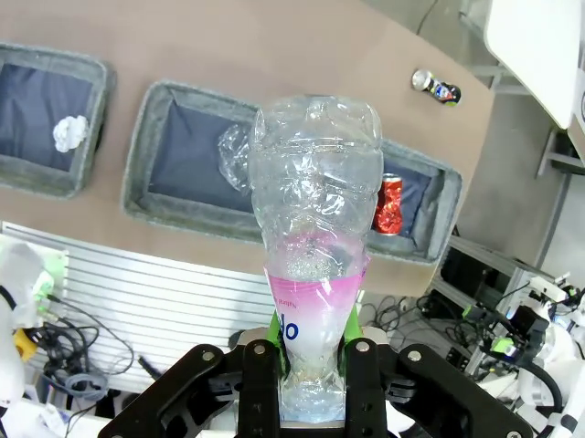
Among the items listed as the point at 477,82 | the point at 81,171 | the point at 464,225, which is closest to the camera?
the point at 81,171

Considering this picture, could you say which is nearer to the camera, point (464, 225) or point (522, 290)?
point (522, 290)

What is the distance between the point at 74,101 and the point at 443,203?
76.1cm

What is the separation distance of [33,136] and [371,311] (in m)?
1.99

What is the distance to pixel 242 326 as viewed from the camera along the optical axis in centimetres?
86.1

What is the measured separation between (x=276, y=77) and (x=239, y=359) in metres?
0.55

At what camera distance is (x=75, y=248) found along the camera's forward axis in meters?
0.65

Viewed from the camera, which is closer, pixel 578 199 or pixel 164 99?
pixel 164 99

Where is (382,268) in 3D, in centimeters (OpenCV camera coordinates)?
(20.8, 10.7, 77.4)

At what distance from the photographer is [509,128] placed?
2.02m

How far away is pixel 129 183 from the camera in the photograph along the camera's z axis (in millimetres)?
471

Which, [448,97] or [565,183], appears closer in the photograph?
[448,97]

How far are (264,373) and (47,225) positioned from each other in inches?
23.84

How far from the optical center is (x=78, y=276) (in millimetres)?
665

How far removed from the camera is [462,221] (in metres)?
2.08

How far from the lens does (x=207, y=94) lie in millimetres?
470

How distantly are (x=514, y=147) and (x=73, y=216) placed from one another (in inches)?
104.65

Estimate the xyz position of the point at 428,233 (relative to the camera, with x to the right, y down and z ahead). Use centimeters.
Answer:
(30.5, 2.1, 72.6)

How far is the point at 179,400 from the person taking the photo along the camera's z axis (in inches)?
3.36

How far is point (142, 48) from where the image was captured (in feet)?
1.51

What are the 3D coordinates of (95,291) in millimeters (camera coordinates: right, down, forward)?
(-486, 164, 691)

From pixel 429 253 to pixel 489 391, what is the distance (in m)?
1.48

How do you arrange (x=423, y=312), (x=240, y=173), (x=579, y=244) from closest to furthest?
(x=240, y=173), (x=423, y=312), (x=579, y=244)
